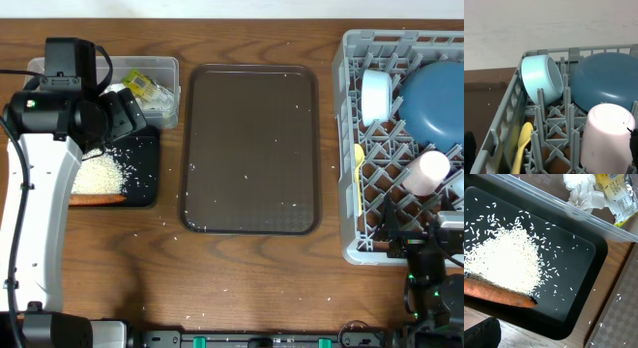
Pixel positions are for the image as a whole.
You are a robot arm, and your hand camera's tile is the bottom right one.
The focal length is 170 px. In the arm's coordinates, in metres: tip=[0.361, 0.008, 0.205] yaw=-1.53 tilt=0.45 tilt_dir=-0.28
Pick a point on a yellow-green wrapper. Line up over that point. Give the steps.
Yellow-green wrapper: pixel (619, 194)
Going straight down, the gripper lands at: (556, 281)
Offset right in the picture ≈ 0.105 m
Offset up in the picture ≈ 0.151 m
Picture right, in the arm's axes = (cos(yaw), sin(yaw)) = (cos(-1.53), sin(-1.53)) = (0.041, -0.999)
Picture up, in the arm's axes = (-sin(yaw), cos(yaw)) = (0.999, 0.041)
Move = offset right × picture right + offset up × picture up = 0.105 × (0.041, -0.999) + 0.151 × (0.999, 0.041) = (0.155, -0.099) m
Target = tip + move = (0.361, 0.008) + (0.155, -0.099) = (0.516, -0.091) m
Distance to move = √(0.155² + (-0.099)²) = 0.184 m
Already lined up (within 0.02 m)? 0.184 ≥ 0.02, so no
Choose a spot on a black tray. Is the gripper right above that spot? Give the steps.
Black tray: pixel (583, 292)
Going straight down, the gripper lands at: (556, 281)
Offset right in the picture ≈ 0.049 m
Offset up in the picture ≈ -0.018 m
Picture right, in the arm's axes = (cos(yaw), sin(yaw)) = (cos(-1.53), sin(-1.53)) = (0.041, -0.999)
Picture up, in the arm's axes = (-sin(yaw), cos(yaw)) = (0.999, 0.041)
Move = offset right × picture right + offset up × picture up = 0.049 × (0.041, -0.999) + (-0.018) × (0.999, 0.041) = (-0.016, -0.050) m
Target = tip + move = (0.361, 0.008) + (-0.016, -0.050) = (0.345, -0.042) m
Distance to move = √((-0.016)² + (-0.050)²) = 0.052 m
Lined up (within 0.02 m)? 0.052 ≥ 0.02, so no
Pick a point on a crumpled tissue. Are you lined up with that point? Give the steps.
Crumpled tissue: pixel (581, 192)
Going straight down, the gripper lands at: (556, 281)
Offset right in the picture ≈ 0.037 m
Offset up in the picture ≈ 0.146 m
Picture right, in the arm's axes = (cos(yaw), sin(yaw)) = (cos(-1.53), sin(-1.53)) = (0.041, -0.999)
Picture up, in the arm's axes = (-sin(yaw), cos(yaw)) = (0.999, 0.041)
Move = offset right × picture right + offset up × picture up = 0.037 × (0.041, -0.999) + 0.146 × (0.999, 0.041) = (0.147, -0.031) m
Target = tip + move = (0.361, 0.008) + (0.147, -0.031) = (0.508, -0.023) m
Distance to move = √(0.147² + (-0.031)²) = 0.150 m
Lined up (within 0.02 m)? 0.150 ≥ 0.02, so no
